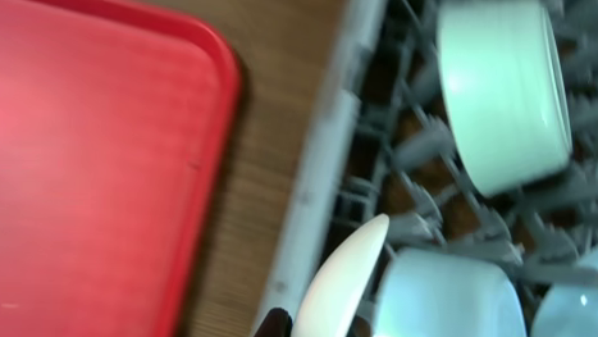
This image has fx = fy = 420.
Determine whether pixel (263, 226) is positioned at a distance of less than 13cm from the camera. nope
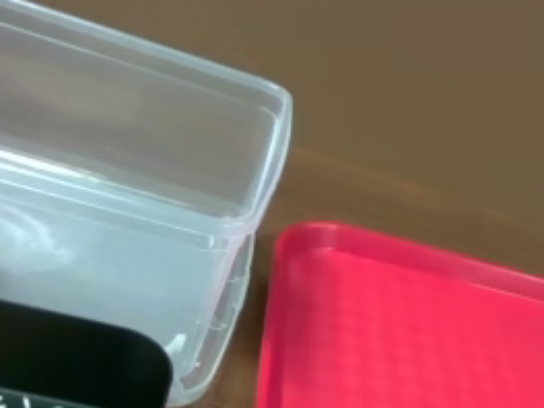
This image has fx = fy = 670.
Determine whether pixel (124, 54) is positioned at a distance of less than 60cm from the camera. yep
